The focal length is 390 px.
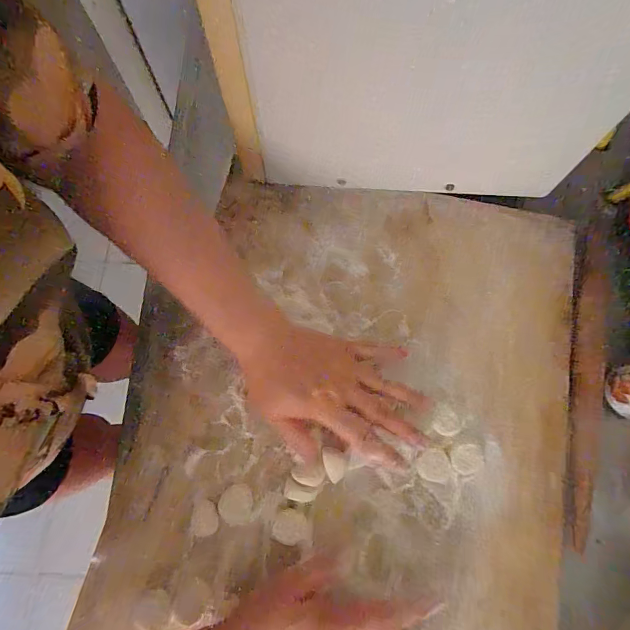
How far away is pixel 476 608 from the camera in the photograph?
12.57 inches

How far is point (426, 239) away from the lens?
0.424 metres

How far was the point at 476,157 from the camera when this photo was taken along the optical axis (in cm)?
38.5

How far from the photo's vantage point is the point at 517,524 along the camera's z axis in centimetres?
33.8

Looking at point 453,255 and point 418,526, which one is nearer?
point 418,526

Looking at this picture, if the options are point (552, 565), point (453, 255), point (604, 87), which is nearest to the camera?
point (604, 87)

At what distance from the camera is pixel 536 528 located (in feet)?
1.104

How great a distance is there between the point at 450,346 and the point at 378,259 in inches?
4.56

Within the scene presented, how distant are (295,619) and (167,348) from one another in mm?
250

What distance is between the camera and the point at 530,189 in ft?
1.330

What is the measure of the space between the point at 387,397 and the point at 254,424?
126mm

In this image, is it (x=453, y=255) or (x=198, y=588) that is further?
(x=453, y=255)

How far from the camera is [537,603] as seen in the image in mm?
323

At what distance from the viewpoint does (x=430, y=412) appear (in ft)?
1.132

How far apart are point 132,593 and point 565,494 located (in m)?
0.380

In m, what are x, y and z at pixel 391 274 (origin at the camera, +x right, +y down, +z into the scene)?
(0.081, -0.043, 0.409)

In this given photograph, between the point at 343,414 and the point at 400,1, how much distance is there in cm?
29.2

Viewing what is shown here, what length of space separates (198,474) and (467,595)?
25.2cm

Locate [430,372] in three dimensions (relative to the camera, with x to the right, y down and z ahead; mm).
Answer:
(110, 55, 365)

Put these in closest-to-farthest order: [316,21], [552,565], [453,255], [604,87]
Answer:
[316,21] < [604,87] < [552,565] < [453,255]

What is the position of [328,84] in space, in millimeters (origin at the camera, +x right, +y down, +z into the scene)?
(11, -189, 317)

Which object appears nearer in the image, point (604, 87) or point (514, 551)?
point (604, 87)

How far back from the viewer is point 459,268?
413 mm
